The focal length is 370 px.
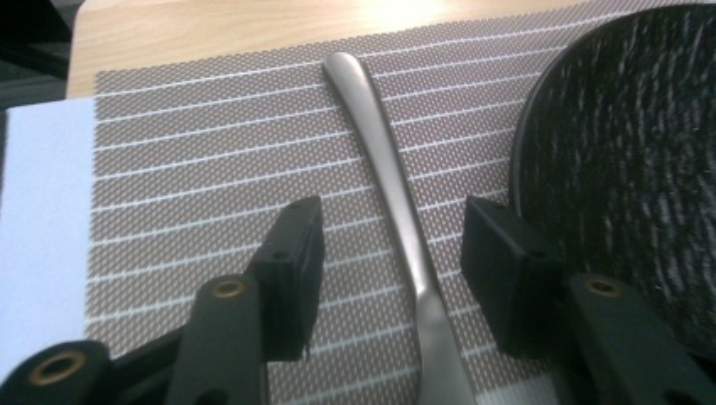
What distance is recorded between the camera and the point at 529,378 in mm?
114

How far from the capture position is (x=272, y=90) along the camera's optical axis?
0.150 metres

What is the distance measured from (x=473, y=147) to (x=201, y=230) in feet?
0.351

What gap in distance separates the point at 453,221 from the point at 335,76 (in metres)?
0.076

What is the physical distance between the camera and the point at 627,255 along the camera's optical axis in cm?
12.0

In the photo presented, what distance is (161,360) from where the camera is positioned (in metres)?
0.065

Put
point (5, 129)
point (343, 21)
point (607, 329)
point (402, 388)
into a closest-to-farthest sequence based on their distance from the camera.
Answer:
point (607, 329), point (402, 388), point (5, 129), point (343, 21)

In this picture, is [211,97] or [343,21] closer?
[211,97]

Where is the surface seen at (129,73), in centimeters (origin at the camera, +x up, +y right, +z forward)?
(5.3, -9.4, 14.9)

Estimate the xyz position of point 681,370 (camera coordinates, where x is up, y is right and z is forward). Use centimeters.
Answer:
(-2.3, 4.4, 5.0)

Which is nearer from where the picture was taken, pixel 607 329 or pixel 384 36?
pixel 607 329

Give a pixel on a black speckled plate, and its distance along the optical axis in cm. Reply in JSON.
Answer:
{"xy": [625, 169], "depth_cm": 13.2}

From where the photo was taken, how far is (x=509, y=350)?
79mm

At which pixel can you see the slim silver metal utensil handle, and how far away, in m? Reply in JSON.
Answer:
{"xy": [397, 210], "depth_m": 0.131}

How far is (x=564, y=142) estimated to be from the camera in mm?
128

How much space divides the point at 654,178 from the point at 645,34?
6.1cm

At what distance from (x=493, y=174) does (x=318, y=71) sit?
84 mm

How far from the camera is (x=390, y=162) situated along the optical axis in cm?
13.9

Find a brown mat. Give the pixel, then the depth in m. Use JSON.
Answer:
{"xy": [193, 169], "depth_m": 0.135}

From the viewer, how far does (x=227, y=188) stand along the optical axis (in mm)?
133
